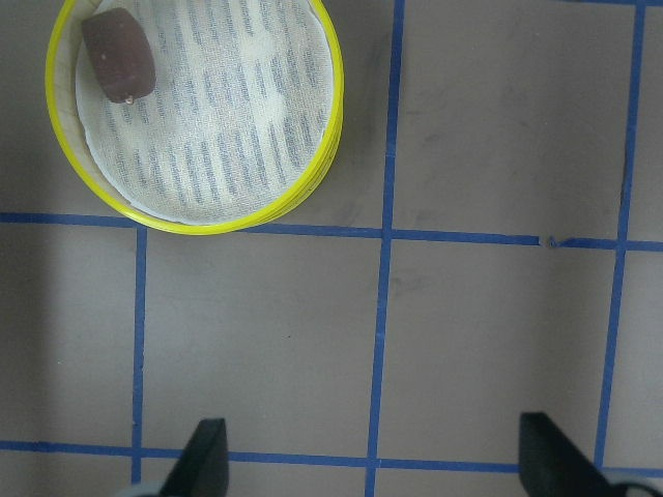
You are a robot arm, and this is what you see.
The spot at [145, 473] farther than the spot at [326, 133] by?
1) 0.146 metres
2) 0.315 metres
1)
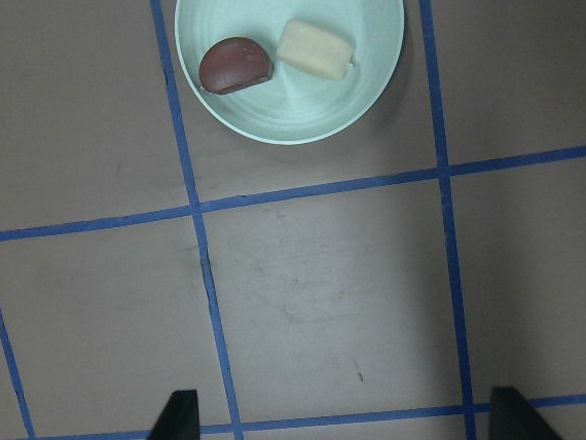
The spot at [292, 416] farther than the spot at [456, 42] by?
1) 0.040 metres
2) 0.079 metres
3) 0.010 metres
4) 0.020 metres
2)
